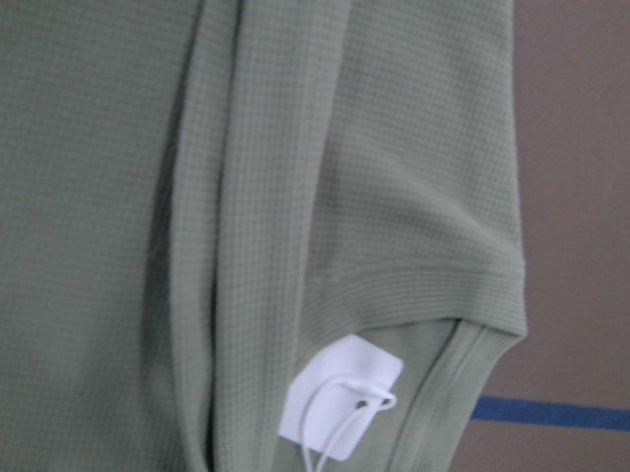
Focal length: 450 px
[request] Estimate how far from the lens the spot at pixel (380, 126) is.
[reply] 13.7 cm.
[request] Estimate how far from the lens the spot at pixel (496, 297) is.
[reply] 15.2 cm.
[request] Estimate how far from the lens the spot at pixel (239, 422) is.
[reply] 13.3 cm.
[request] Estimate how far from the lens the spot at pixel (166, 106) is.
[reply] 12.2 cm.
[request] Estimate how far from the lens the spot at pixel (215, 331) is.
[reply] 13.0 cm.
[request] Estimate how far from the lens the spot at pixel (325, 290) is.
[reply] 14.1 cm.
